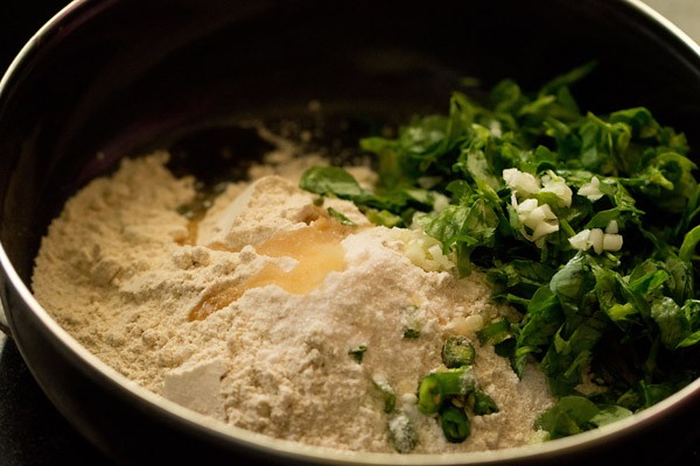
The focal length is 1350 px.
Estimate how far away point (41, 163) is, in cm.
42.9
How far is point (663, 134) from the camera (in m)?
0.437
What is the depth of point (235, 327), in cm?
37.5
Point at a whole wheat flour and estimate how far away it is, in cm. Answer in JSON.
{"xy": [274, 310], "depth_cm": 37.4}
